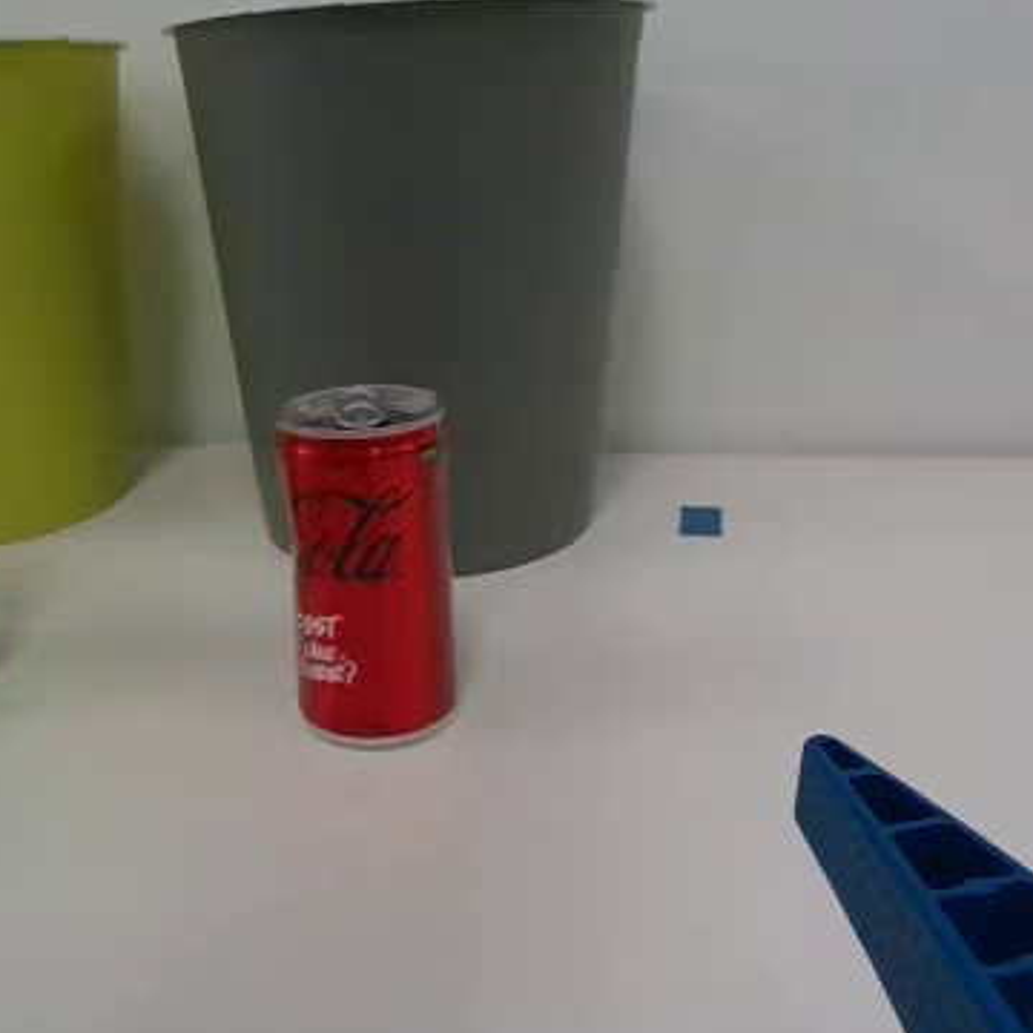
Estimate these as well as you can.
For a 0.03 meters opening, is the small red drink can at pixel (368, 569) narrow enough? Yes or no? no
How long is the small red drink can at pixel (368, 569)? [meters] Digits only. 0.112
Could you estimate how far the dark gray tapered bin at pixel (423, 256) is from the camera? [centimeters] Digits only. 42.9
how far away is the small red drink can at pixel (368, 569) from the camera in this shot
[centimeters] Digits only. 33.3
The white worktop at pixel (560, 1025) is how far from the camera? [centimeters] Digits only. 24.7
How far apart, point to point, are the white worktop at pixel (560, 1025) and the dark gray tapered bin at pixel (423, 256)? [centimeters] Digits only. 27.3
